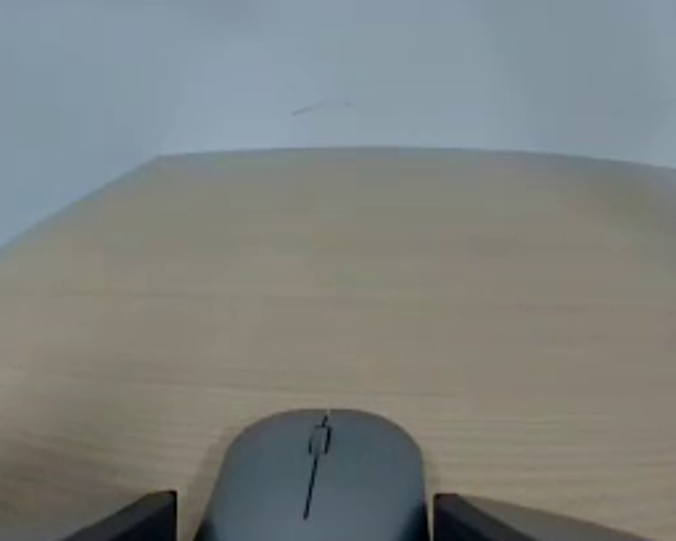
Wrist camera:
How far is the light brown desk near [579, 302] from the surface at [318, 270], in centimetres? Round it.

17 centimetres

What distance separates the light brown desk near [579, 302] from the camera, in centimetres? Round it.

23 centimetres

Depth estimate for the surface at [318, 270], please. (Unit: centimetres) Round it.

26 centimetres

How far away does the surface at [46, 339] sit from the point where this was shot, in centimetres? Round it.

20 centimetres

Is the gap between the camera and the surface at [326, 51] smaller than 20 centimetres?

no

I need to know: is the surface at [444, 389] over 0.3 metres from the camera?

no

